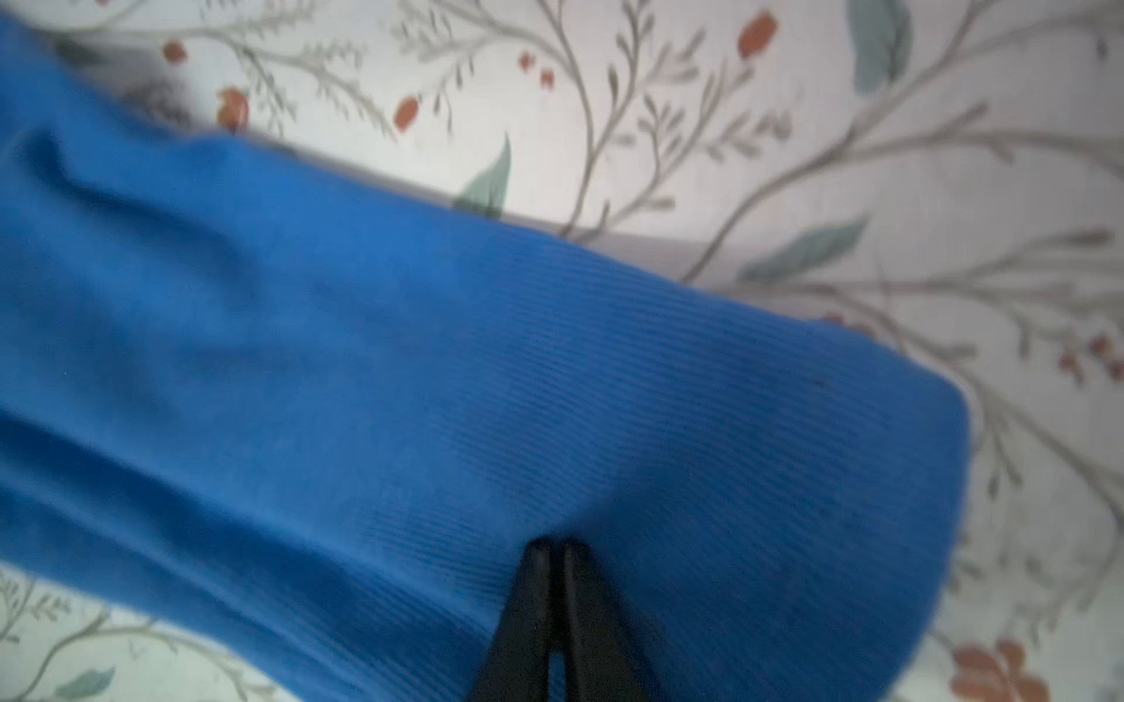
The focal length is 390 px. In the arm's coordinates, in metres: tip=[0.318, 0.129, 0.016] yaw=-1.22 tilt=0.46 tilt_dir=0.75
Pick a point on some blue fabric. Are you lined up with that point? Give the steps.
Blue fabric: pixel (329, 386)
Where the gripper would land: (554, 565)
Gap right in the picture: about -0.057 m
Gap up in the picture: about 0.039 m
Picture right, in the arm's axes = (cos(yaw), sin(yaw)) = (cos(-1.22), sin(-1.22)) = (0.344, -0.939)
Picture up, in the arm's axes = (-sin(yaw), cos(yaw)) = (0.939, 0.344)
Move = gap right * picture right + gap up * picture up = -0.057 * (0.344, -0.939) + 0.039 * (0.939, 0.344) = (0.017, 0.067) m
Target = tip + move = (0.318, 0.129) + (0.017, 0.067) = (0.335, 0.196) m
Distance to move = sqrt(0.017^2 + 0.067^2) = 0.069 m
Lined up (within 0.02 m)? 0.069 >= 0.02, so no
